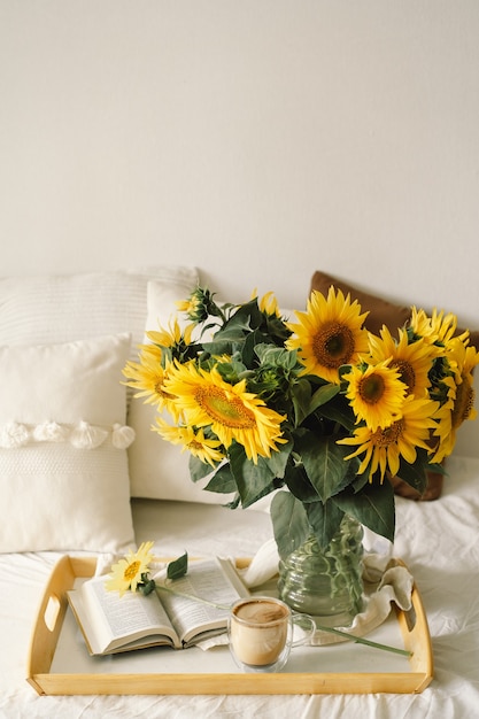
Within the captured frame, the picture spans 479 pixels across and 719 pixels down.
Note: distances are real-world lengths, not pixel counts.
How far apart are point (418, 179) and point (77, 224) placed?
860mm

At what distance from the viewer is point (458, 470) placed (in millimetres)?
1960

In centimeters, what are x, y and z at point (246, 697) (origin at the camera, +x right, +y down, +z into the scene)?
(1, 45, 108)

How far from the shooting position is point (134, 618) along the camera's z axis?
1.17 meters

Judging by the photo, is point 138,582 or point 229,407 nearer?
point 229,407

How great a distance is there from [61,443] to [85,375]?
0.15 meters

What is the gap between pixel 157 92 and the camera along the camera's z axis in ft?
6.55

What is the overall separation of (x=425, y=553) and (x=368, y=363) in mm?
681

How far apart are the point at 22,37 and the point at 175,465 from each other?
111 cm

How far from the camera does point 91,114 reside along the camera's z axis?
203 cm

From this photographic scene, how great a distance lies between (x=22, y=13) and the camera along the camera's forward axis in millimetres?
1977

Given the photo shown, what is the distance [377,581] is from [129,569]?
0.40m

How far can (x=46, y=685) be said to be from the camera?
109cm

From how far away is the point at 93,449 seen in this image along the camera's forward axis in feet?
5.43

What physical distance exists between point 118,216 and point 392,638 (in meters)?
1.28

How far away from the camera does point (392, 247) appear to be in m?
2.02

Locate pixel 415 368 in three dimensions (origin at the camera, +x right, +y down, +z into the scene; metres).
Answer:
(0.22, 0.01, 1.04)

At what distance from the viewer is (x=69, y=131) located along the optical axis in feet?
6.70

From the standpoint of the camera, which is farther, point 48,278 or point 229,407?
point 48,278

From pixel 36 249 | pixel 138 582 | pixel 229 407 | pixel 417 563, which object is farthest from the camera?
pixel 36 249

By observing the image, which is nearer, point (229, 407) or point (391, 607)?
point (229, 407)

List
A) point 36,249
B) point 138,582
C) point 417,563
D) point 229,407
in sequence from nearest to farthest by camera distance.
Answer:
1. point 229,407
2. point 138,582
3. point 417,563
4. point 36,249

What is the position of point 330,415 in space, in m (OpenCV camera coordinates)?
(0.12, 0.07, 1.05)
